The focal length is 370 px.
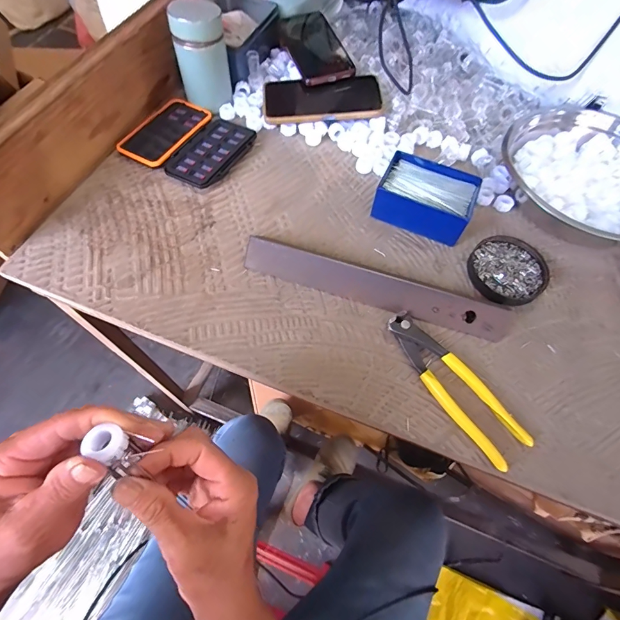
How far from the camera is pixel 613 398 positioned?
36.4cm

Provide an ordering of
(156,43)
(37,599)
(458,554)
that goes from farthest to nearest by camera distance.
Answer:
(458,554) > (37,599) > (156,43)

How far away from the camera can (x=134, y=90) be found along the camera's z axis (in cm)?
50.5

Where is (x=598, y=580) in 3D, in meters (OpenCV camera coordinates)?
(0.660, 0.619, 0.832)

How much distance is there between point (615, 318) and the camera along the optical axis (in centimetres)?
41.2

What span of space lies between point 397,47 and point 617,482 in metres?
0.664

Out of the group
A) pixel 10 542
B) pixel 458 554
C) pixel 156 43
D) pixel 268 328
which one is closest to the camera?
pixel 10 542

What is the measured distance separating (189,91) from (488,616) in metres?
1.294

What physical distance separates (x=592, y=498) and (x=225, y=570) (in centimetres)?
31.3

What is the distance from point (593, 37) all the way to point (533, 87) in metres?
0.078

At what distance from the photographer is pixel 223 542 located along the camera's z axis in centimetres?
21.4

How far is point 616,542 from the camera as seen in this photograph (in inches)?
32.22

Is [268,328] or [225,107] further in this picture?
[225,107]

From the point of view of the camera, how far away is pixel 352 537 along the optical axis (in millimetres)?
540

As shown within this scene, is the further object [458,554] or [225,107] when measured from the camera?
[458,554]

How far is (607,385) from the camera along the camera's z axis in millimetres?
370

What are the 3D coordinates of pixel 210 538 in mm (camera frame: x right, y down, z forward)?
(-57, 131, 211)

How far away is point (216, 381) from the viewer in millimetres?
1140

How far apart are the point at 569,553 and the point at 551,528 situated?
0.190 ft

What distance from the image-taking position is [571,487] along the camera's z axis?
0.323 metres

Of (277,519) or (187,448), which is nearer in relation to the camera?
(187,448)

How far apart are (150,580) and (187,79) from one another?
2.095ft

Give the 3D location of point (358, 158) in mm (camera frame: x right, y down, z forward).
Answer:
(66, -206, 508)
